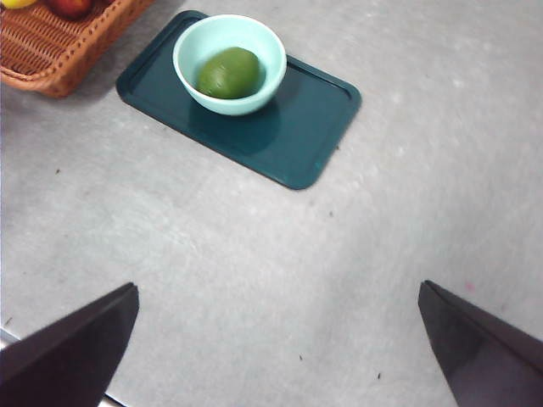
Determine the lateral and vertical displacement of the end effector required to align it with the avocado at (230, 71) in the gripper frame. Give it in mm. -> Left 52 mm; up 54 mm.
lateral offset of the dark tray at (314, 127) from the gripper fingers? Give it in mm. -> Right 43 mm.
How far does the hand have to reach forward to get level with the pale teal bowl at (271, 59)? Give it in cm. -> 36.3 cm.
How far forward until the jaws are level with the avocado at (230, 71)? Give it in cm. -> 32.9 cm.
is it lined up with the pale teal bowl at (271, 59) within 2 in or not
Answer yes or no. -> No.
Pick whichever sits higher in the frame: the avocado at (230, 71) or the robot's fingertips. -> The avocado at (230, 71).
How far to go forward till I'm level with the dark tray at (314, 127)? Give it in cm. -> 35.5 cm.
